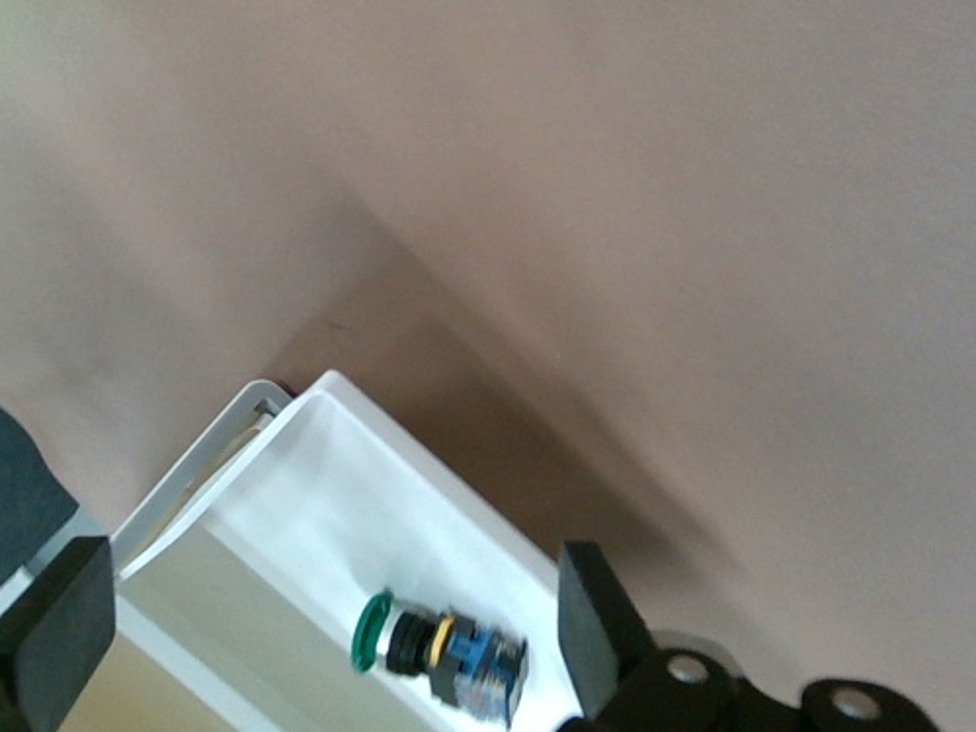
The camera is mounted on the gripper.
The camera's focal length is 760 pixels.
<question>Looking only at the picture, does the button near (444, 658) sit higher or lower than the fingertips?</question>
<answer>lower</answer>
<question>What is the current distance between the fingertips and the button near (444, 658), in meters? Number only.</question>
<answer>0.253</answer>
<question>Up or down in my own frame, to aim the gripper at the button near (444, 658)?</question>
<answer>down</answer>
